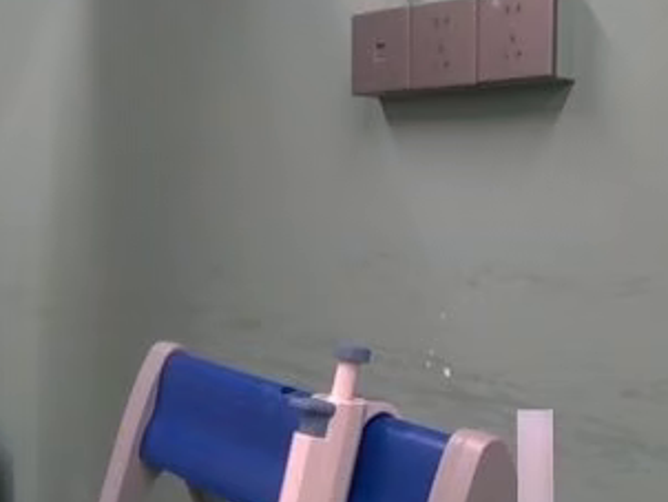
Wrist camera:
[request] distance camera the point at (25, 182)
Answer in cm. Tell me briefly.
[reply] The camera sees the point at (25, 182) at a depth of 161.6 cm.
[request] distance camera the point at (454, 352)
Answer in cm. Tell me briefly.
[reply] The camera sees the point at (454, 352) at a depth of 88.5 cm.
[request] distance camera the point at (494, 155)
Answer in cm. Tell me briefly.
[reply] The camera sees the point at (494, 155) at a depth of 84.2 cm.
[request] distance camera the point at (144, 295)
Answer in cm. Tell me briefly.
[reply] The camera sees the point at (144, 295) at a depth of 133.2 cm.
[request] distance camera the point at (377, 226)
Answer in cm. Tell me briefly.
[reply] The camera sees the point at (377, 226) at a depth of 96.4 cm.
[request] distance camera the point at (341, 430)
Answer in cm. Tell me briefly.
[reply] The camera sees the point at (341, 430) at a depth of 41.2 cm.
